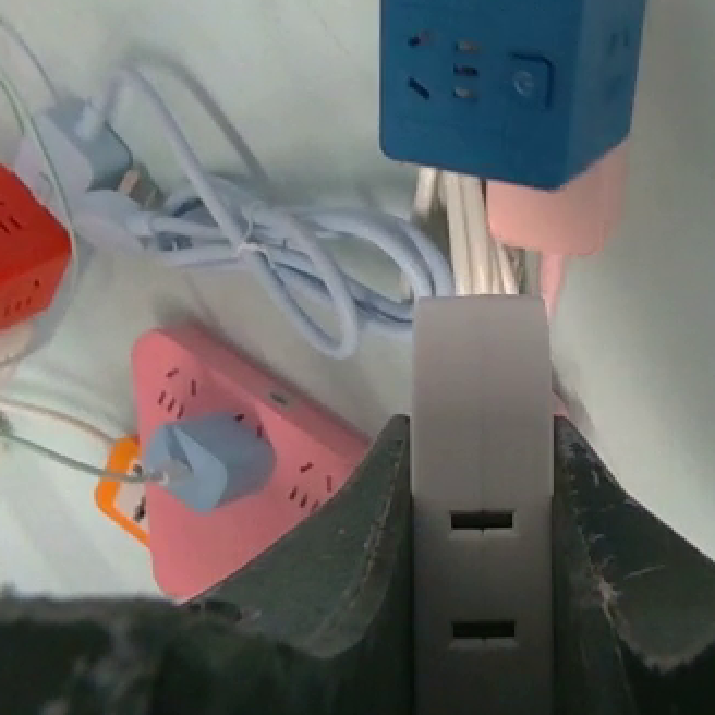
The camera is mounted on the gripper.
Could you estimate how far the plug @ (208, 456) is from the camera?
about 40.5 centimeters
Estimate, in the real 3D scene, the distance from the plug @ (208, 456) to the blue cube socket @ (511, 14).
about 24.7 centimeters
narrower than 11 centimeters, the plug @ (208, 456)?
yes
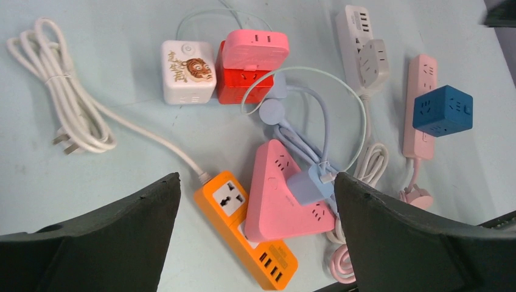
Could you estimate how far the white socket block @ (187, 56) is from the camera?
about 28.8 centimeters
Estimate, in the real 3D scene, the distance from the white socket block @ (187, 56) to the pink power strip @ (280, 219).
about 21.7 centimeters
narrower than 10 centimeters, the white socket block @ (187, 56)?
yes
